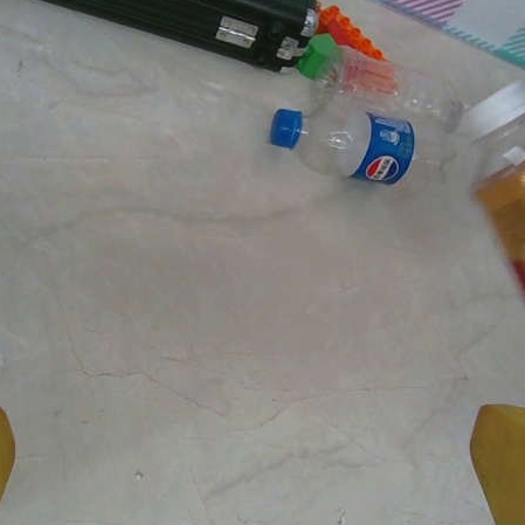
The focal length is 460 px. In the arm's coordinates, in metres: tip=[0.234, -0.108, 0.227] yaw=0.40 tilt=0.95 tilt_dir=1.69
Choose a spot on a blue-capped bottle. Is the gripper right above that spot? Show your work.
Blue-capped bottle: pixel (350, 140)
Going straight down, the gripper lands at: (115, 462)
Error right in the image: about 0.151 m
Error up in the image: about 0.232 m
Image right, in the arm's axes = (cos(yaw), sin(yaw)) = (cos(0.40), sin(0.40)) = (0.921, 0.389)
Image up, in the arm's axes = (-sin(yaw), cos(yaw)) = (-0.389, 0.921)
Move = error right * image right + error up * image up = 0.151 * (0.921, 0.389) + 0.232 * (-0.389, 0.921) = (0.049, 0.272) m
Goal = tip + move = (0.234, -0.108) + (0.049, 0.272) = (0.283, 0.164) m
Distance to move = sqrt(0.049^2 + 0.272^2) = 0.276 m
Lined up (within 0.02 m)? 0.276 >= 0.02, so no
